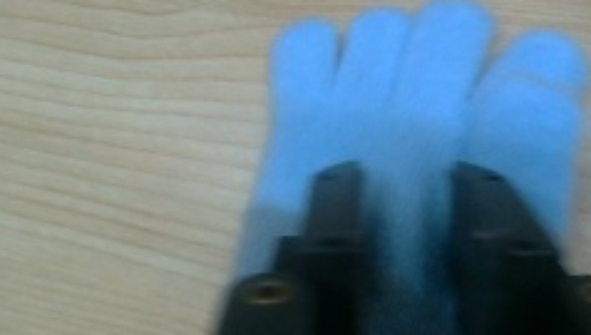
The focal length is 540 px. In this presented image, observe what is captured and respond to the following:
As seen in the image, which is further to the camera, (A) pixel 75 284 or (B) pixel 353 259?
(A) pixel 75 284

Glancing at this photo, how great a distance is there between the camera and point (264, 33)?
16.1 centimetres

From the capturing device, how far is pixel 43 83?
0.174m

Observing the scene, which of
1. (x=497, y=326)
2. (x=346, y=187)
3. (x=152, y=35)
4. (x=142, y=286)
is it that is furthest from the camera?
(x=152, y=35)

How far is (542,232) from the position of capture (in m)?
0.071

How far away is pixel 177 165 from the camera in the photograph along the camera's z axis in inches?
5.67

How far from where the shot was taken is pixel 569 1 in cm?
13.8

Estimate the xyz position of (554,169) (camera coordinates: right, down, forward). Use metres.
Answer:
(0.046, 0.000, 0.091)

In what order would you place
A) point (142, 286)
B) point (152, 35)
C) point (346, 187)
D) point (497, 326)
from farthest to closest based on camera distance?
point (152, 35)
point (142, 286)
point (346, 187)
point (497, 326)

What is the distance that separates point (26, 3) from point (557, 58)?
0.176m

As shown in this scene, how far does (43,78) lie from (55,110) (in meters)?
0.016

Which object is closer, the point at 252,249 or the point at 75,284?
the point at 252,249

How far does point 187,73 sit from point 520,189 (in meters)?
0.104

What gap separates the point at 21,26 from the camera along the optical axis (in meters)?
0.192

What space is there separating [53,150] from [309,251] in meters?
0.112

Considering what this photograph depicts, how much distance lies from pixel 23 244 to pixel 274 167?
7.6cm

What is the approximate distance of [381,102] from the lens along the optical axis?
10.8cm

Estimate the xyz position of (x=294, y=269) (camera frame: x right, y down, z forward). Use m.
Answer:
(0.000, 0.014, 0.072)

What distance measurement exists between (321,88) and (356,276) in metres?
0.058

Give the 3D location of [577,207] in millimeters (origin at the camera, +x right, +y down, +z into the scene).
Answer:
(60, 8, 109)

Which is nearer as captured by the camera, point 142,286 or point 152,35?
point 142,286

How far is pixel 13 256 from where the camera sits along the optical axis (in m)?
0.143

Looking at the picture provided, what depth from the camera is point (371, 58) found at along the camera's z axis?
11.7 centimetres
